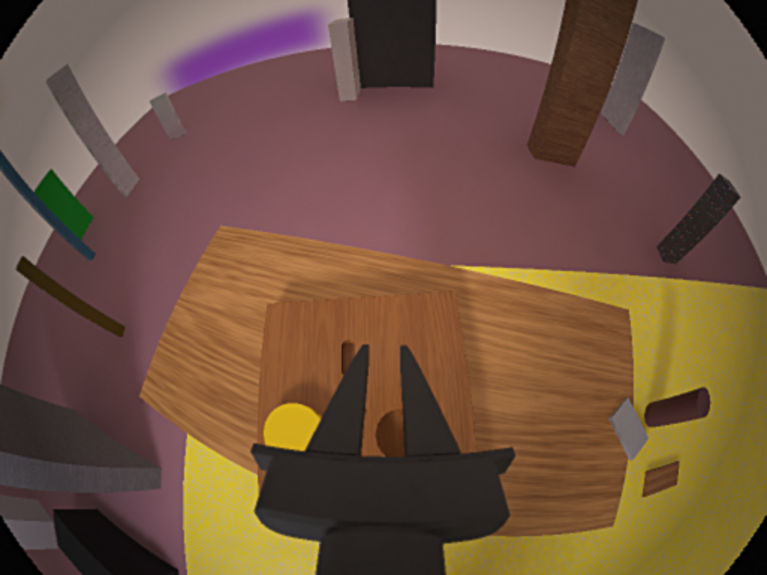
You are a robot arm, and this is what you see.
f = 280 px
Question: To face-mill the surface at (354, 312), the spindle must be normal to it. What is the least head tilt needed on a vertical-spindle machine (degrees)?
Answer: 0

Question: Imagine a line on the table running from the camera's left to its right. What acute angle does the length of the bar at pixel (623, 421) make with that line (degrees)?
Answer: 62

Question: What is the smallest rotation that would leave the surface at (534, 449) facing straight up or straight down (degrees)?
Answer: 0

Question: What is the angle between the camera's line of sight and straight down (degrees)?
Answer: 28

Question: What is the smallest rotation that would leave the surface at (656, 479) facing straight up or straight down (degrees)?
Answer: 0

